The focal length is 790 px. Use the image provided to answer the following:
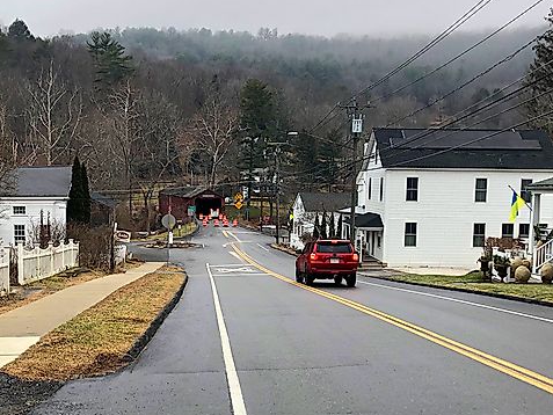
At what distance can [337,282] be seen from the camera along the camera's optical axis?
30.4 m

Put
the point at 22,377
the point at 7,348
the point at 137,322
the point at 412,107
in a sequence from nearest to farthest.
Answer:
1. the point at 22,377
2. the point at 7,348
3. the point at 137,322
4. the point at 412,107

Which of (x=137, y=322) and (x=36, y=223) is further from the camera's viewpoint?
(x=36, y=223)

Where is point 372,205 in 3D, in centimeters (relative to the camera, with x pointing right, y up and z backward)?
(725, 9, -6010)

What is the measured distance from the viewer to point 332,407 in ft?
26.0

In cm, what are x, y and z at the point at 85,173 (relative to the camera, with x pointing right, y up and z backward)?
(-1259, 223, -5173)

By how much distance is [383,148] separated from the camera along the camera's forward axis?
187 ft

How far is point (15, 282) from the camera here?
2532 cm

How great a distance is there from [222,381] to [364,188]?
55.3m

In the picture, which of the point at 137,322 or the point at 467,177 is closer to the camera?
the point at 137,322

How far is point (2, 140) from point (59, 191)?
21476 mm

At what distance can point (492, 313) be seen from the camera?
60.2 ft

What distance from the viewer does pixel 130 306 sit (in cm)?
1821

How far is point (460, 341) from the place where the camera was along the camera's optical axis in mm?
12861

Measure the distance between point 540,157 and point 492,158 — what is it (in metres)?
3.52

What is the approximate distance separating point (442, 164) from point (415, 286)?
2542 cm

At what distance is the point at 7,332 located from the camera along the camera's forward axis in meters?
13.3

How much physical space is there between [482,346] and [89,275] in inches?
919

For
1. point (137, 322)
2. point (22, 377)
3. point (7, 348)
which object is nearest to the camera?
point (22, 377)

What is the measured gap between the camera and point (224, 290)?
27.6 meters

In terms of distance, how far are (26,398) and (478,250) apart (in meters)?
50.1

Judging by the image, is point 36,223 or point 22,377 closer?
point 22,377

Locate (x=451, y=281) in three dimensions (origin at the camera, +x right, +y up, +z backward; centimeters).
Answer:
(788, -334, -3569)
